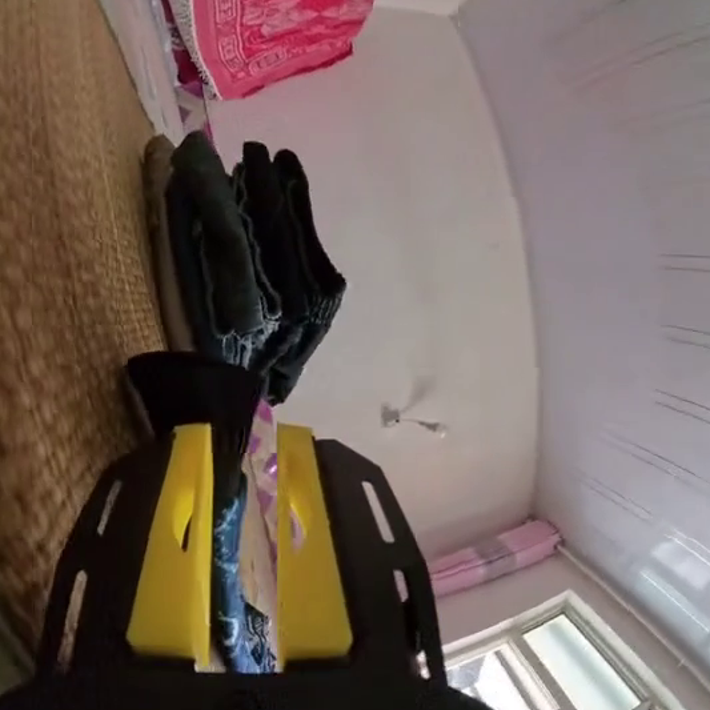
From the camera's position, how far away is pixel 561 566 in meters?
3.106

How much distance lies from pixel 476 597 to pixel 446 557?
46.2cm

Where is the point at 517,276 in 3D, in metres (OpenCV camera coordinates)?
(1.432, -0.704, 3.216)

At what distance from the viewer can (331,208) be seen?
2755 mm

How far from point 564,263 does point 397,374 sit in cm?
164.7

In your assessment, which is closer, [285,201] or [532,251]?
[285,201]

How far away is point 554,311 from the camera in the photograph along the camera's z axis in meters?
3.062

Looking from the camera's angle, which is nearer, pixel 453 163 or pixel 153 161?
pixel 153 161

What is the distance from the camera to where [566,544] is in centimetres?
326.6

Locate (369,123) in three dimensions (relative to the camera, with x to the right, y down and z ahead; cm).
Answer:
(21.2, -183.1, 276.8)

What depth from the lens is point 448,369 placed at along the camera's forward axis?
314.6 centimetres

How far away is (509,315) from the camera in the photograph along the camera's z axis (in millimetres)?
3242

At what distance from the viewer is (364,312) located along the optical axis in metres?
2.901

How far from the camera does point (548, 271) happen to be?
3.027 metres

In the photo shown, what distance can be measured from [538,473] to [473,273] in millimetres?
2053

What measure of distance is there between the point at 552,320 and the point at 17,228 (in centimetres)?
352.4

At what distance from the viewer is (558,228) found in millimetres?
2796

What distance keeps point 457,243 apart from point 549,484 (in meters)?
2.406

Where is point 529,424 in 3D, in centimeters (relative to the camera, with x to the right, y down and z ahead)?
(169.1, 58.7, 344.9)

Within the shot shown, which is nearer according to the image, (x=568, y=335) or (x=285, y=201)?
(x=285, y=201)

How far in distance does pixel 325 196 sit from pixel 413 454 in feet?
7.104
